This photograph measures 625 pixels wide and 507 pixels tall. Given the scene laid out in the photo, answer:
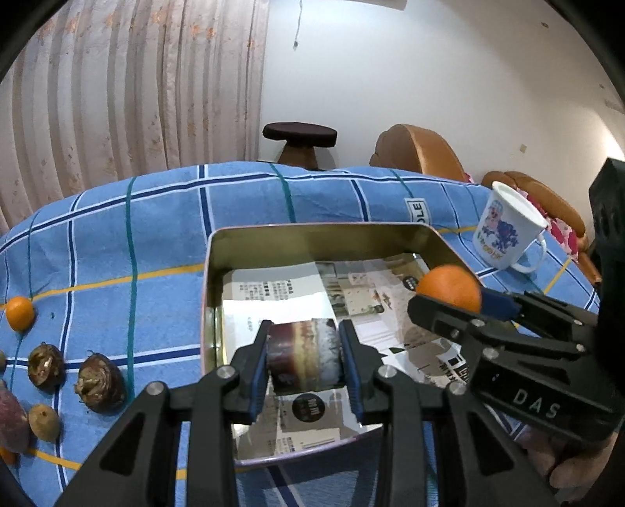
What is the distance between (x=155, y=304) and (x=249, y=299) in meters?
0.08

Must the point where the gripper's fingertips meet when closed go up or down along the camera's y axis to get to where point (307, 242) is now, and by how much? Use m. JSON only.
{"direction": "up", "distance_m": 0.055}

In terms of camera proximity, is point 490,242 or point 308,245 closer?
point 308,245

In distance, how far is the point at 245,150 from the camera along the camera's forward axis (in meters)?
1.98

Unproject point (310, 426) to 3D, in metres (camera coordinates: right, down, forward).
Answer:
(0.003, 0.089, 0.113)

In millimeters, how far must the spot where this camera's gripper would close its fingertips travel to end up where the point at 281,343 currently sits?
38

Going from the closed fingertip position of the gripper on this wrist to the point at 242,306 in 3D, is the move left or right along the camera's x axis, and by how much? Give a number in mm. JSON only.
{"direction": "left", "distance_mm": 46}

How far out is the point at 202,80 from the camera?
1.05 m

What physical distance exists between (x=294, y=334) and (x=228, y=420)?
4.5cm

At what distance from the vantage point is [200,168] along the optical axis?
0.681 feet

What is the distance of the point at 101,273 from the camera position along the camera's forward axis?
0.16 m

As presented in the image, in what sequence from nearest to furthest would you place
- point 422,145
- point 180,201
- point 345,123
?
point 180,201
point 422,145
point 345,123

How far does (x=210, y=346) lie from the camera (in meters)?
0.12

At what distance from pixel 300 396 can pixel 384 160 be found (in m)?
1.78

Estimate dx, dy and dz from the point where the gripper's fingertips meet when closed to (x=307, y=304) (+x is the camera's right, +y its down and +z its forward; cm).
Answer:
(0.2, -0.6, 5.1)

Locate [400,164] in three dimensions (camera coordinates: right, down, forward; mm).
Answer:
(559, -600, 1231)

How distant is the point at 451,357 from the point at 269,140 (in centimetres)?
247.5

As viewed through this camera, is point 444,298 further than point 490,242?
No

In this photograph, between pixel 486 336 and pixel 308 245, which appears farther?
pixel 308 245

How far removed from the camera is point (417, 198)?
262 millimetres

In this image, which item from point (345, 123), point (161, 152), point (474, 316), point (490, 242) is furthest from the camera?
point (345, 123)

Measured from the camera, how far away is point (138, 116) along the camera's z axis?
750mm

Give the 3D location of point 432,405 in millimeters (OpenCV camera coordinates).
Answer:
(42, 46, 61)

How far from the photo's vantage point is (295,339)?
95 millimetres

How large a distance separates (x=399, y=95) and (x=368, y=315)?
2397mm

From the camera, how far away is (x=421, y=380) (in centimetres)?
13.6

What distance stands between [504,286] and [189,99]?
160.9 cm
